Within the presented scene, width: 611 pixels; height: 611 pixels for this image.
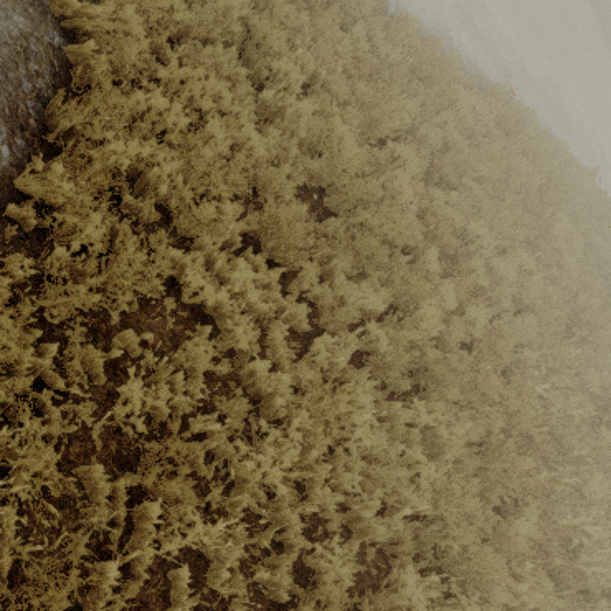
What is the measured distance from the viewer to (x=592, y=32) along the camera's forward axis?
3322 cm

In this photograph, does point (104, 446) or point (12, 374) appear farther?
point (104, 446)

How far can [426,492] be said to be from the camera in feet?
19.5

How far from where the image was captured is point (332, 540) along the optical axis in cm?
484

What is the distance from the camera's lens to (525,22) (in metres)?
21.9

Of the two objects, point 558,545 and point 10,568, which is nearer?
point 10,568

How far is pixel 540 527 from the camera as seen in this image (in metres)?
7.44

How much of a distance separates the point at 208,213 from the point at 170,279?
0.73 metres

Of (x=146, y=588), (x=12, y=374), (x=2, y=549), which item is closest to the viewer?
(x=2, y=549)

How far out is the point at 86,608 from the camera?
3.37 m

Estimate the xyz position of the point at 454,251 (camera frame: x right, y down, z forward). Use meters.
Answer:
(2.18, -0.82, 8.32)

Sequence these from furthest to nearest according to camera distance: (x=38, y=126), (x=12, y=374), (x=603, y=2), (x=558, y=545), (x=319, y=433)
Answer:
(x=603, y=2) → (x=558, y=545) → (x=319, y=433) → (x=38, y=126) → (x=12, y=374)

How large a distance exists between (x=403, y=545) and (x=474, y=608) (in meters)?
1.04

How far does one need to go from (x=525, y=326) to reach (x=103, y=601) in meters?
7.89

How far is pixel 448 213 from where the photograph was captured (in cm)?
900

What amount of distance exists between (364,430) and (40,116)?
13.9 ft

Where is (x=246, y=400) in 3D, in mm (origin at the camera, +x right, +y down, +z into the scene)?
(-546, 838, 4661)

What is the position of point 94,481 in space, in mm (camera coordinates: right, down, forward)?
(-1517, 1256, 3631)

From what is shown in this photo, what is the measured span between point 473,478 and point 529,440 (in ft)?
5.27

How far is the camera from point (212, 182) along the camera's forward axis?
5.19 metres

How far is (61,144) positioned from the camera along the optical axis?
175 inches

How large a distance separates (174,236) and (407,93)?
616cm

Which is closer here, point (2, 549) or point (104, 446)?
point (2, 549)
